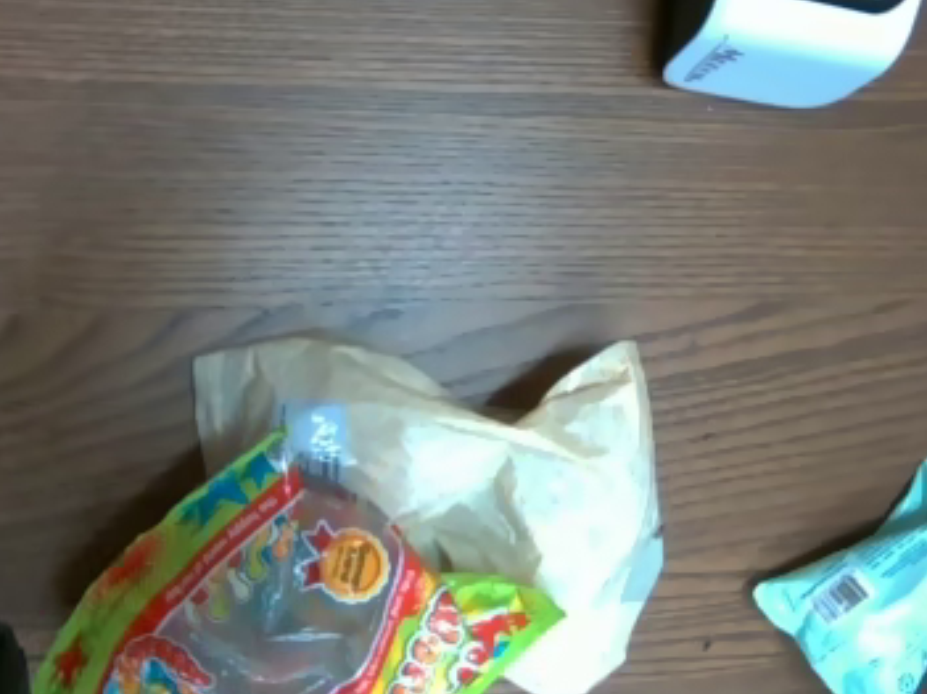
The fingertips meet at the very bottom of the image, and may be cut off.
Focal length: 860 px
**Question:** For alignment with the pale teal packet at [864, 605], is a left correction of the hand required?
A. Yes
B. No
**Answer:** B. No

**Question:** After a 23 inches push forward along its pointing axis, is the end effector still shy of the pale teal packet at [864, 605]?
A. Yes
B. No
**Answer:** B. No

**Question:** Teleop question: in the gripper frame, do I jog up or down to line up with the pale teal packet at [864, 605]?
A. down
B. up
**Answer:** A. down

